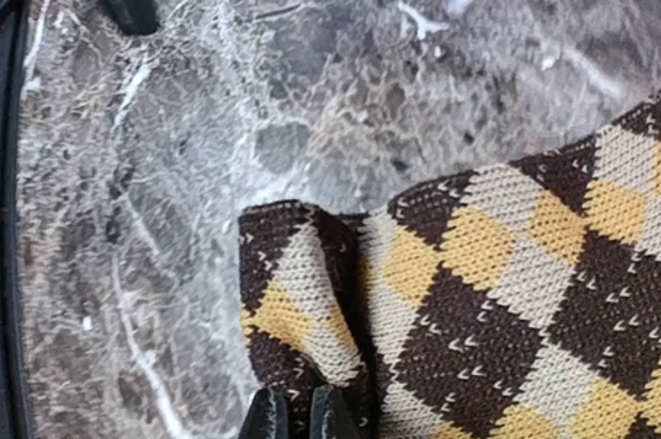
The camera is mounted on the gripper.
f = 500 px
1. distance left right from fingers to the brown checked sock located at column 545, row 332? A rough figure will do. Don't use digits.
right two inches
2. Does the hand have to go higher or lower in its camera image to point at the brown checked sock located at column 545, row 332?
up
